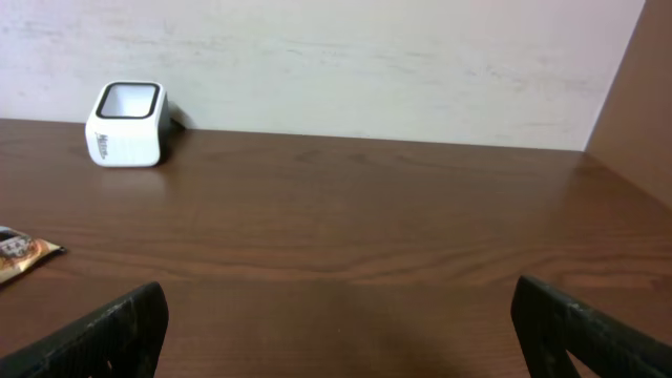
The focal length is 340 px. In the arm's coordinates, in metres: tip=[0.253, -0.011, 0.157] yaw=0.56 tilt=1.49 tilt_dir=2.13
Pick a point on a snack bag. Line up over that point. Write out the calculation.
Snack bag: pixel (21, 254)
Going straight down, the gripper lands: below the image
Gap right in the image ≈ -0.261 m
Gap up in the image ≈ 0.156 m
Image right, in the arm's axes = (cos(yaw), sin(yaw)) = (cos(0.56), sin(0.56)) = (0.847, 0.531)
Image up, in the arm's axes = (-sin(yaw), cos(yaw)) = (-0.531, 0.847)
Move = gap right · image right + gap up · image up = -0.261 · (0.847, 0.531) + 0.156 · (-0.531, 0.847) = (-0.304, -0.006) m
Goal = tip + move = (0.253, -0.011) + (-0.304, -0.006) = (-0.051, -0.017) m
Distance to move = √((-0.304)² + (-0.006)²) = 0.304 m
Lined up before the move (within 0.02 m)? 0.304 ≥ 0.02, so no
